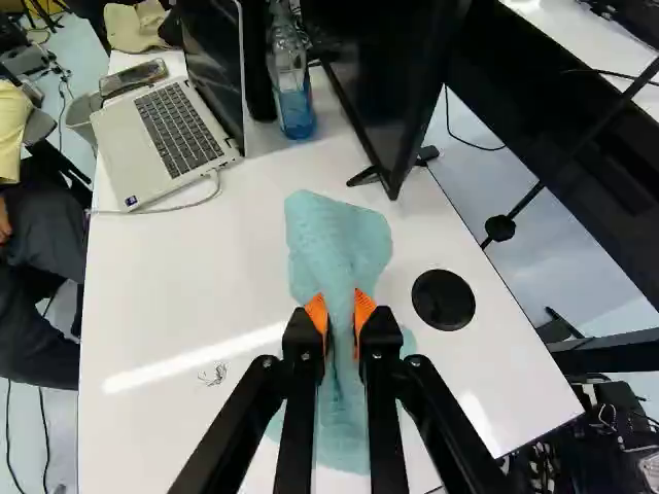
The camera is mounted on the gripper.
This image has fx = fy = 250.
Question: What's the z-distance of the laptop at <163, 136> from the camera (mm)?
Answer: 483 millimetres

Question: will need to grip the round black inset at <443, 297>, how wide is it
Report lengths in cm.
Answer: 8.8 centimetres

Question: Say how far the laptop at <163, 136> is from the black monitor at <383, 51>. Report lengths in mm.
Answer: 450 millimetres

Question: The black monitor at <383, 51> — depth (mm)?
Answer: 277 millimetres

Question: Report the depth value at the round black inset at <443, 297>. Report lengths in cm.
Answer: 35.1 centimetres

